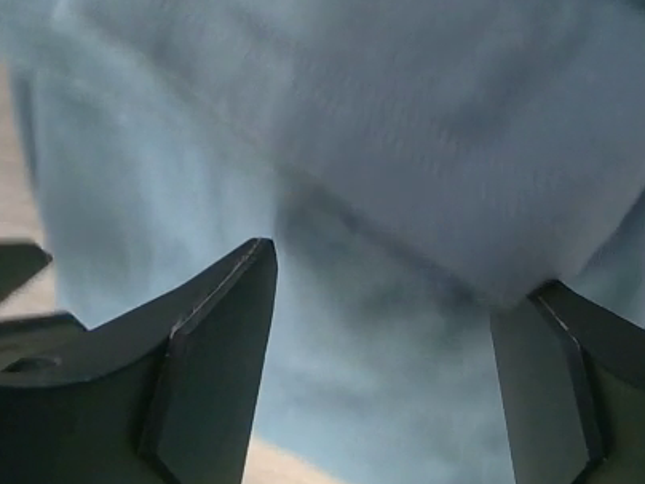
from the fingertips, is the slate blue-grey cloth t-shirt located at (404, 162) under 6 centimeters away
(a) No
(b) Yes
b

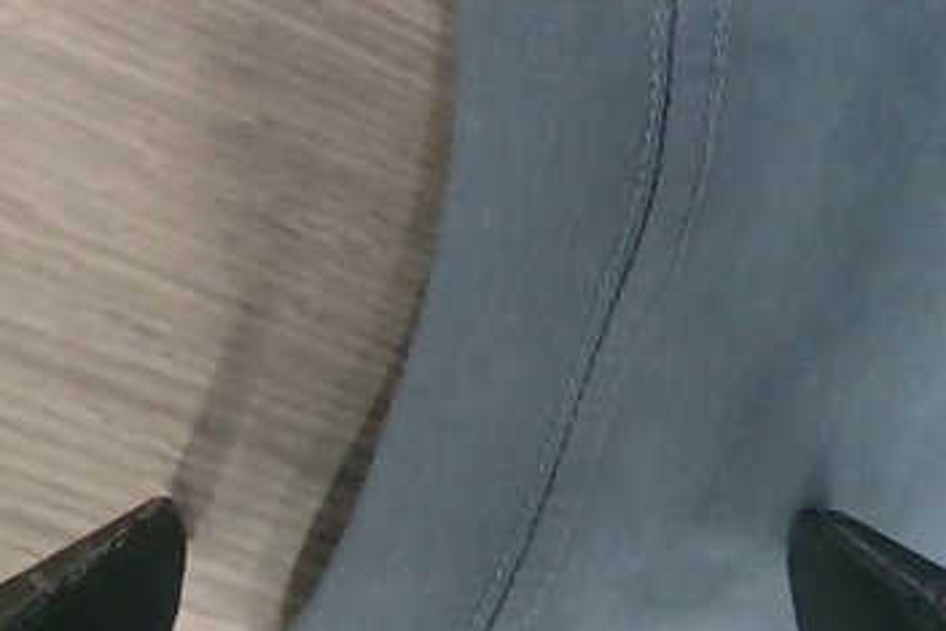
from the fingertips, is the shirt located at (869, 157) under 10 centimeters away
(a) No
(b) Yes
b

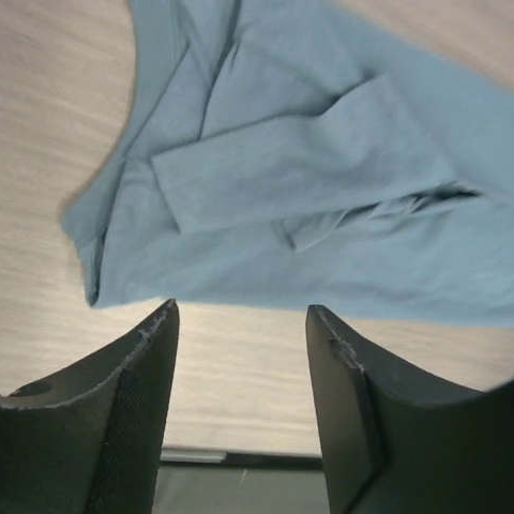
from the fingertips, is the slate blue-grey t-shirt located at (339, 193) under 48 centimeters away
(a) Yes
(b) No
a

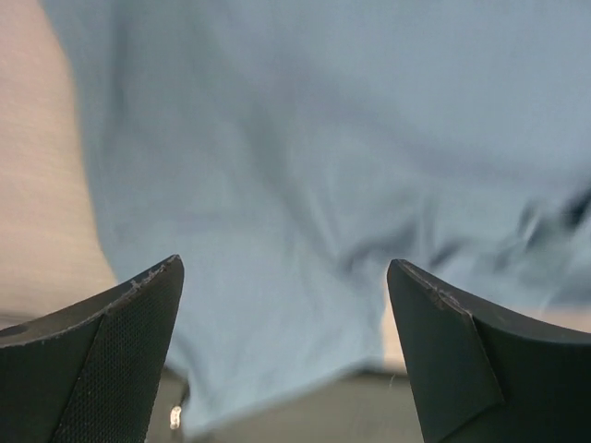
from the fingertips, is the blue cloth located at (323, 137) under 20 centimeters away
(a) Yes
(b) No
a

